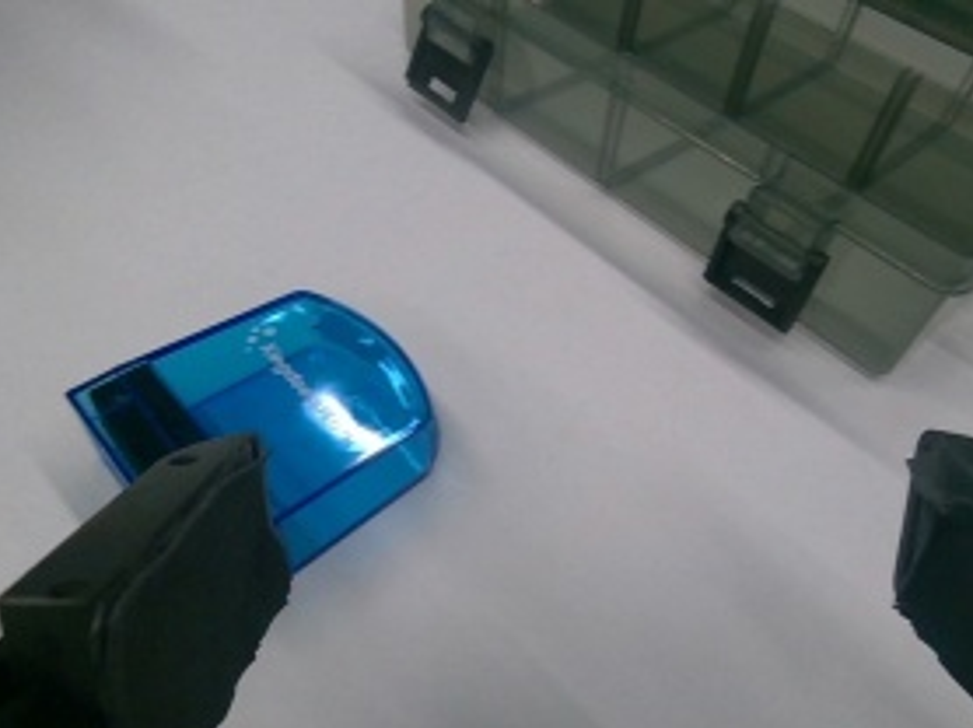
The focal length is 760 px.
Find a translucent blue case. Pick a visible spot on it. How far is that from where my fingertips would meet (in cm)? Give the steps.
Where the fingertips would meet: pixel (577, 464), depth ≈ 11.2 cm
Translucent blue case: pixel (292, 376), depth ≈ 15.5 cm
Ahead = object depth - fingertip depth = 15.5 - 11.2 = 4.3 cm
Right of the fingertips ≈ -5.5 cm
Down from the fingertips ≈ -1.5 cm
Total distance = √(ahead² + right² + down²) = √(4.3² + (-5.5)² + (-1.5)²) = 7.1 cm
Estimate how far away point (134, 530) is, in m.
0.07
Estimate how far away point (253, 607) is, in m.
0.09
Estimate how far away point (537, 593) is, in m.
0.15
